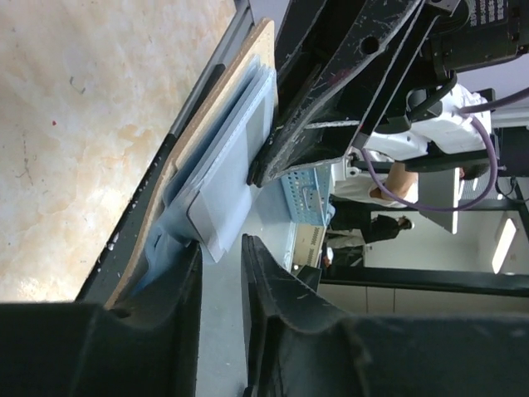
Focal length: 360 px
my fingertips and the smooth grey-white credit card @ (227,177), less than 60 millimeters apart?
yep
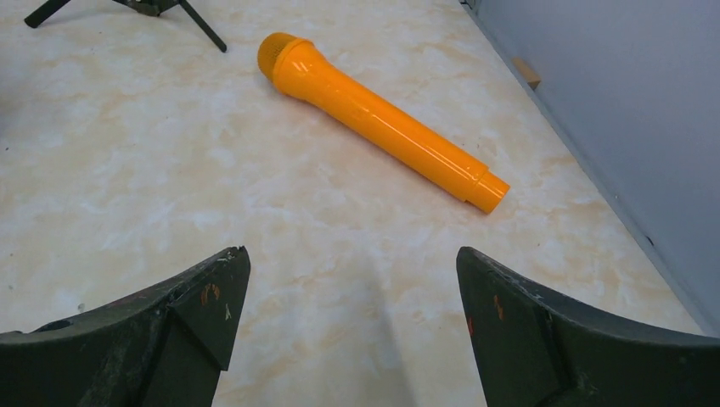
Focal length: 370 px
my fingertips and the orange torch, less than 90 millimeters apart?
nope
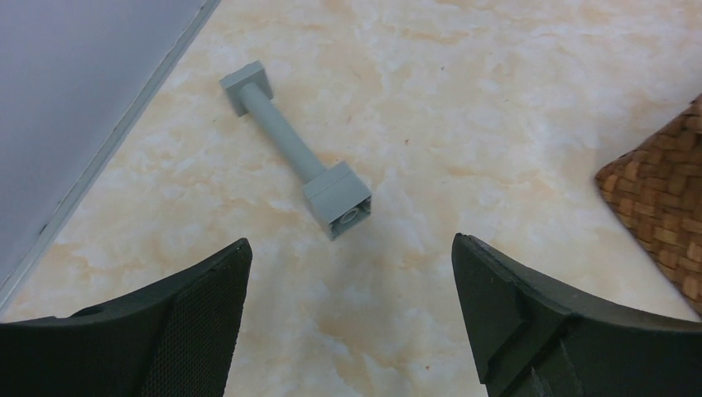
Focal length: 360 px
my fingertips and the grey peg @ (294,149), less than 55 millimeters apart?
nope
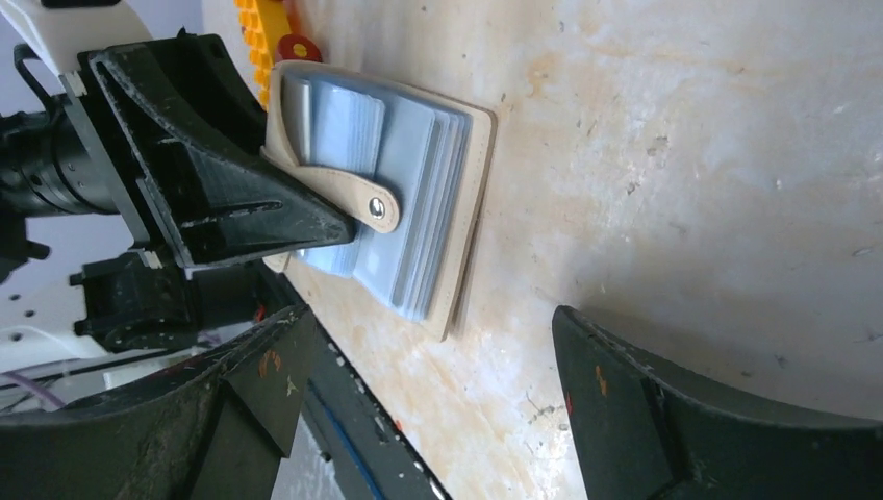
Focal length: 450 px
my fingertips and the yellow toy @ (266,43), less than 400 millimeters apart?
yep
